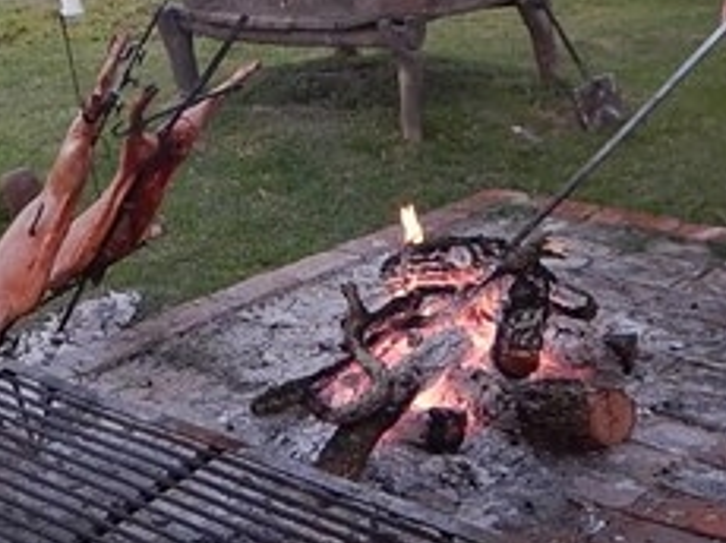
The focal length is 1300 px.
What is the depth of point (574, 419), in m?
2.924
